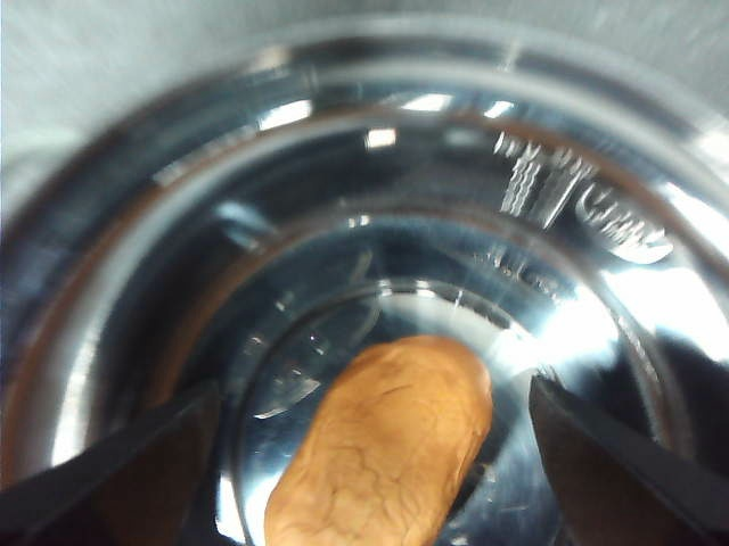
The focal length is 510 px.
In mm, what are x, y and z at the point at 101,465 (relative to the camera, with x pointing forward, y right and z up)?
(84, -44, -31)

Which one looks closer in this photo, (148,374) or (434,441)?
(434,441)

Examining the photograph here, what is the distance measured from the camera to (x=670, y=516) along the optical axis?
0.247 feet

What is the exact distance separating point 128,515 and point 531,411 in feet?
0.292

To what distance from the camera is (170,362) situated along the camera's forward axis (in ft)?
0.612

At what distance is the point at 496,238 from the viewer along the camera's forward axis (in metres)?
0.182

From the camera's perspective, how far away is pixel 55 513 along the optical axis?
0.070 metres

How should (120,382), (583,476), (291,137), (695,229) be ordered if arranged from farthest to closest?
(120,382)
(291,137)
(695,229)
(583,476)

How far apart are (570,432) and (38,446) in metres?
0.148

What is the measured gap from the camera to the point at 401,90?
5.54 inches

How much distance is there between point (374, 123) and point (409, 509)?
10.7 cm

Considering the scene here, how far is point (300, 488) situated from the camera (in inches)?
5.58

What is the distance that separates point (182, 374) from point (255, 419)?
37 mm

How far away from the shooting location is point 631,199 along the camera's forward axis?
0.136m

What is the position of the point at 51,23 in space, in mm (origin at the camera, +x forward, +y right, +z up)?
(325, -204, 157)

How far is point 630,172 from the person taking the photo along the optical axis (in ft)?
0.431

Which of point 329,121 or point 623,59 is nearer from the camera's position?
point 329,121

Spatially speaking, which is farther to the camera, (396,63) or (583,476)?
(396,63)

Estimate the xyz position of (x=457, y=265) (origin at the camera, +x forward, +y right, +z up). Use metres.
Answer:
(0.197, 0.032, 0.002)

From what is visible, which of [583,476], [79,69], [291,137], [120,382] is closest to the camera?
[583,476]

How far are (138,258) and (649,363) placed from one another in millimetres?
161

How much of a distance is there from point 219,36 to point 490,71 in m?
0.229

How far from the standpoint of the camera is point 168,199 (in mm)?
150
